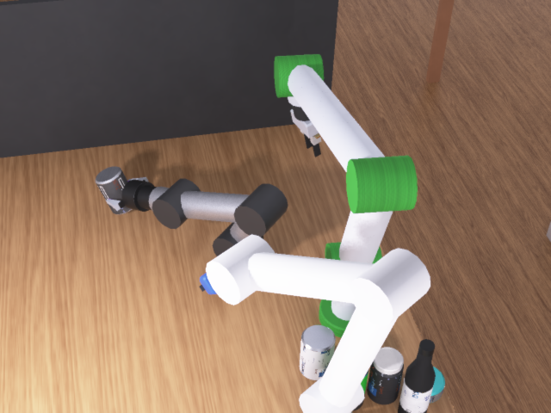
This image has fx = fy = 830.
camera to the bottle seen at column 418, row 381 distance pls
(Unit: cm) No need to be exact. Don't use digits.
one hundred sixty-six centimetres
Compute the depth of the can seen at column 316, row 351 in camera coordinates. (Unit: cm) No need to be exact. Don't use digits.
one hundred seventy-six centimetres
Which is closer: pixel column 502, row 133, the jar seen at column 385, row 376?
the jar seen at column 385, row 376
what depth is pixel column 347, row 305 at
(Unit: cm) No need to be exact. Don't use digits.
one hundred eighty-nine centimetres
